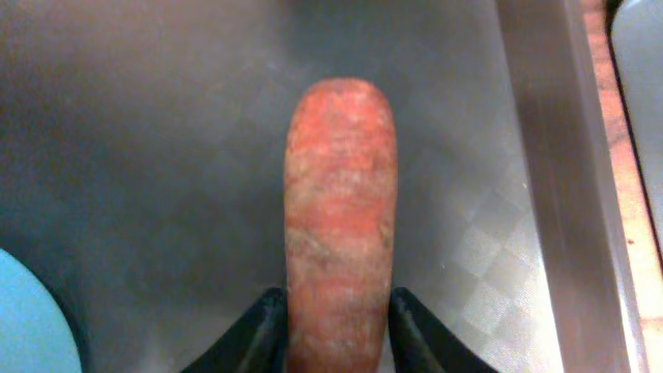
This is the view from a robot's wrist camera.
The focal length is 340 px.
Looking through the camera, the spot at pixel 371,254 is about 78 mm away.
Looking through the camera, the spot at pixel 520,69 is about 103 mm away.
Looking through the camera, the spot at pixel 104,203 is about 94 mm away.
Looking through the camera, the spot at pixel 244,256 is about 96 mm away.
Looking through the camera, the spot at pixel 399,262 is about 100 mm away.
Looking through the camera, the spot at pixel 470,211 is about 102 mm away.
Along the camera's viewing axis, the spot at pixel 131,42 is 96 mm out.
